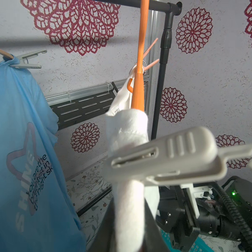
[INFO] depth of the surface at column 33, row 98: 35.7cm
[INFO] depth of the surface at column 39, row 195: 32.7cm
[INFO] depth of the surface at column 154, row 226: 6.6cm
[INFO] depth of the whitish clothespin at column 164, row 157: 6.5cm
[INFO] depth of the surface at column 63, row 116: 53.5cm
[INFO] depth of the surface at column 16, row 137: 26.0cm
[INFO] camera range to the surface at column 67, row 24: 49.6cm
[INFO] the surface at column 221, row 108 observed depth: 64.0cm
